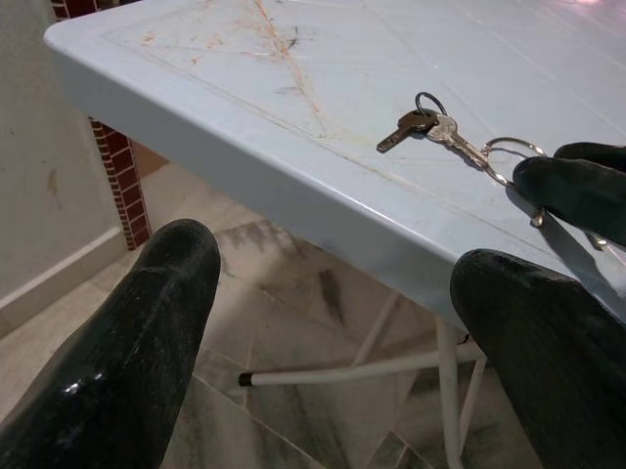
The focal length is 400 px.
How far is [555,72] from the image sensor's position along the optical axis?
0.33m

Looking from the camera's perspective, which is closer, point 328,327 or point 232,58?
point 232,58

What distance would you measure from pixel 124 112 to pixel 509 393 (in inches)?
9.31

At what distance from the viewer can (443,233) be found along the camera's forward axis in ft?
0.58

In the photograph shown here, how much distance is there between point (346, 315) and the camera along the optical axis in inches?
36.96

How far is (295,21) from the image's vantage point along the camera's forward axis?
31.1 cm

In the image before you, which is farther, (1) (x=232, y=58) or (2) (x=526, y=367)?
(1) (x=232, y=58)

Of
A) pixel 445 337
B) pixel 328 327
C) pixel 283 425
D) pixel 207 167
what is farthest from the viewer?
pixel 328 327

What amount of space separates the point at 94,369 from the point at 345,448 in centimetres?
83.5

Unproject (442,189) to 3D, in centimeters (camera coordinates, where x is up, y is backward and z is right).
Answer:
(2.2, -19.9, 6.4)

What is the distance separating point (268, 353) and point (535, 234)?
75.5 centimetres

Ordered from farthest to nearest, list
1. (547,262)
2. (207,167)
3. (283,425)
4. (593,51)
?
(283,425) → (593,51) → (207,167) → (547,262)

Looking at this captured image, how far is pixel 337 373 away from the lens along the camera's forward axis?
757mm

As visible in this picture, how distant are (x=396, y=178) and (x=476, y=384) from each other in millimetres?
711

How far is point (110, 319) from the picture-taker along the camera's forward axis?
0.06 meters

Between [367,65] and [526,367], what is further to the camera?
[367,65]

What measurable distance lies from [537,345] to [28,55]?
758 millimetres

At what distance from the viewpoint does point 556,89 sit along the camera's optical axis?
0.30 m

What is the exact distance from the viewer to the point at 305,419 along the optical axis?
0.80m

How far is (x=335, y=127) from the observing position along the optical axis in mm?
220

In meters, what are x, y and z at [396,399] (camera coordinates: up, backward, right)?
(-0.353, -0.841, 0.173)

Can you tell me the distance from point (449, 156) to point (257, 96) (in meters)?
0.11

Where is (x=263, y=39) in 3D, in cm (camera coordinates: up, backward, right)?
(13.7, -27.9, -3.6)
